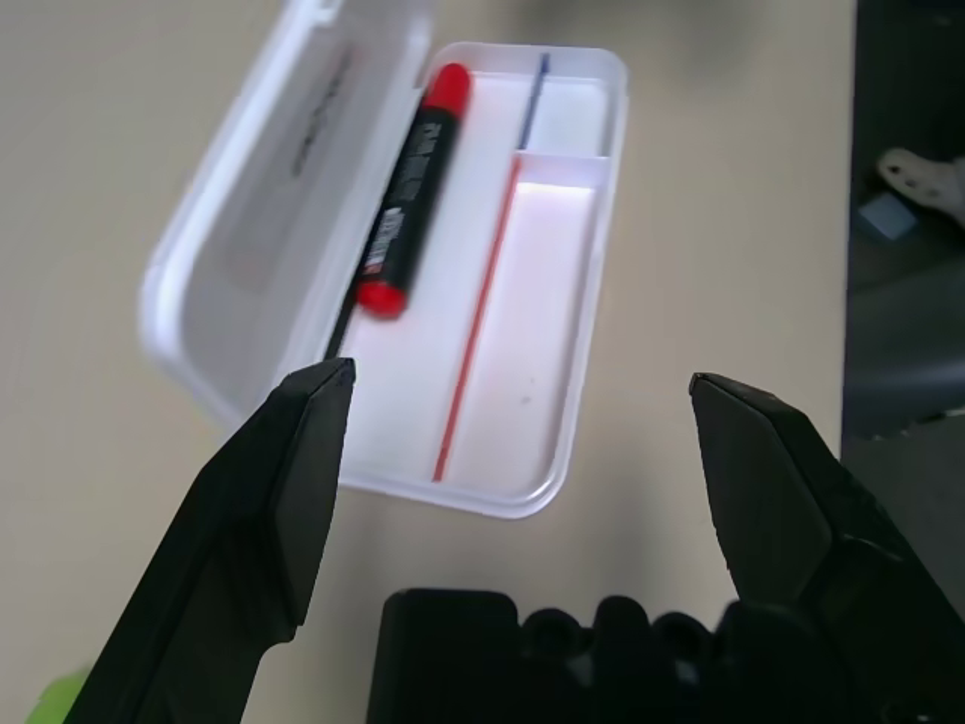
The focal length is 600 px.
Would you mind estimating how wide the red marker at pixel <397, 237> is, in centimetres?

1.8 cm

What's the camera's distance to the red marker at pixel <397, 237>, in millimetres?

218 mm

